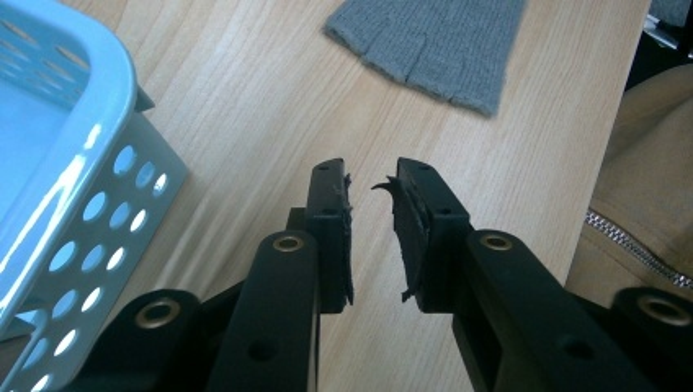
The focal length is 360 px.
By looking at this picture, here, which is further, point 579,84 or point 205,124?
point 579,84

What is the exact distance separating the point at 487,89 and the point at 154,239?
17.2cm

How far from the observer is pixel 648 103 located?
22.0cm

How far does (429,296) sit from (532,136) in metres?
0.132

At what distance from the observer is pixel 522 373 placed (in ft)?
0.171

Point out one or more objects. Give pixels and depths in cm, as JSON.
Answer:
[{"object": "tan sleeve", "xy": [644, 188], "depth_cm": 18.8}]

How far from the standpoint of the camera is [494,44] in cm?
18.7

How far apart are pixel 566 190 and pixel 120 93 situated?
188 millimetres

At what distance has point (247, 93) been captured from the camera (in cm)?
16.8

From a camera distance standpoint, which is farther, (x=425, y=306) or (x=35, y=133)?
(x=35, y=133)

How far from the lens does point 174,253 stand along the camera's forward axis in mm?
149

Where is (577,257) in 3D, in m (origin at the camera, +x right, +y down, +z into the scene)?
(0.117, 0.031, 0.178)

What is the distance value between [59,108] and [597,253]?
0.263 meters

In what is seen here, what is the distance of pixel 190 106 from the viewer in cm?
16.3

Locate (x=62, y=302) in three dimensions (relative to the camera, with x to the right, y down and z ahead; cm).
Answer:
(-8.4, 3.2, 10.4)

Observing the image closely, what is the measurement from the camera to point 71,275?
0.335 ft

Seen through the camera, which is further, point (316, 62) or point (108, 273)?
point (316, 62)

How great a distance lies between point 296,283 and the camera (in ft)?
0.212
